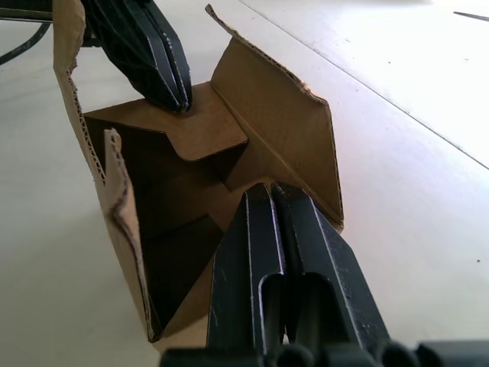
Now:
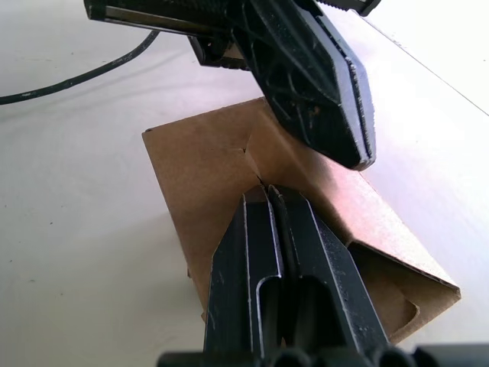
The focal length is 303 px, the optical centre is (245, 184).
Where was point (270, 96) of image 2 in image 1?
moved
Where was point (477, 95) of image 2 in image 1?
[385, 89]
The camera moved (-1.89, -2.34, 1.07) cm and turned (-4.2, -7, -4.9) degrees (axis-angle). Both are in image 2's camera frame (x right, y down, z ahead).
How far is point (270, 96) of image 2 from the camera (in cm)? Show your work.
Match in image 1: it moved, so can't triangulate
Estimated depth ≈ 9.6 cm
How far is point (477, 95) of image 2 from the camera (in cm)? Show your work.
Match in image 1: (385, 89)
Lens distortion: small
With the camera's turn undone = (385, 89) rotated by (4.2, 7, 4.9) degrees = (447, 72)
Disparity in x = 447 − 477 = -30 px
Pixels from centre = 447 − 245 = 202 px
Depth = (focal length × move right − pixels from centre × move ahead) / disparity = (303 × (-1.89) − 202 × 1.07) / (-30) = (-572.67 − 216.14) / (-30) = -788.81 / (-30) = 26.3 cm
